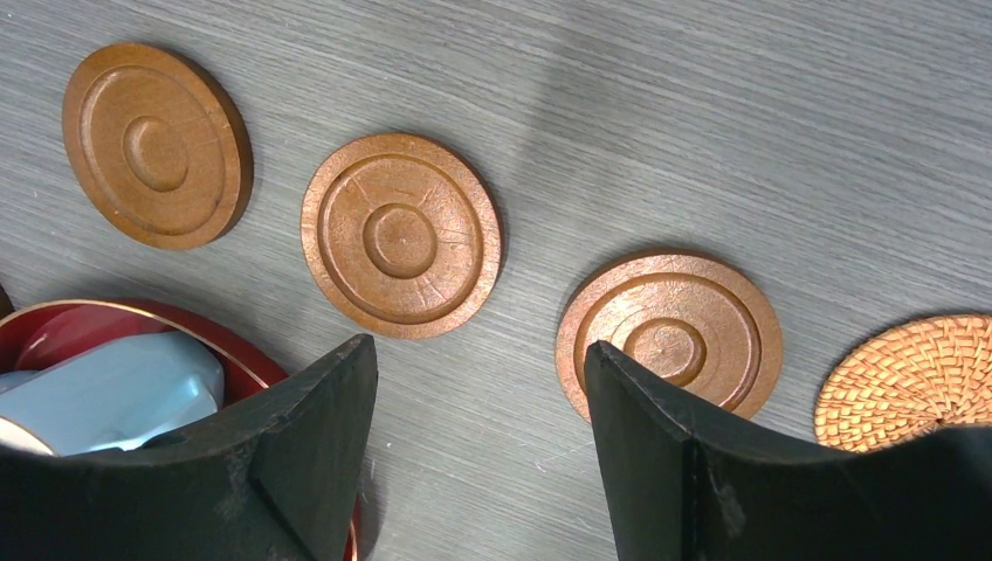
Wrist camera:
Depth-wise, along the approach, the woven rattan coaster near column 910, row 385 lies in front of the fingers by 4 cm.
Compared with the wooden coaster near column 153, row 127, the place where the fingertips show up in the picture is lower.
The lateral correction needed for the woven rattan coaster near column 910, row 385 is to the right.
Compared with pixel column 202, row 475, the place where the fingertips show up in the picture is higher.
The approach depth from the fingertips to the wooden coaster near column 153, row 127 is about 16 cm.
